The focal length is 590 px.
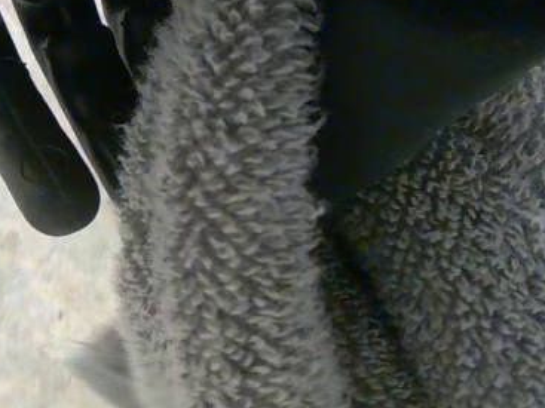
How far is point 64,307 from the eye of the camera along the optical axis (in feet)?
1.78

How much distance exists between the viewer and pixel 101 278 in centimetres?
55.7

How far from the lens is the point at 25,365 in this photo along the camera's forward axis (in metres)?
0.52

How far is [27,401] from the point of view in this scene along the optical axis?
51.3 cm

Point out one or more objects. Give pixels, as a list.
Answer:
- towel (242, 312)

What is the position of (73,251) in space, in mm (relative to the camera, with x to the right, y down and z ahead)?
(-196, 47, 556)

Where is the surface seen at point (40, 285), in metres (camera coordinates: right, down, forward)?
(-0.223, 0.079, 0.539)

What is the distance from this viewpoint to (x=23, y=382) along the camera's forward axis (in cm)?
51.6

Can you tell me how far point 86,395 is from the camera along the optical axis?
530mm

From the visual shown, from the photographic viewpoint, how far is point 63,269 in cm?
54.9

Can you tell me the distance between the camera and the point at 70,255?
21.79 inches
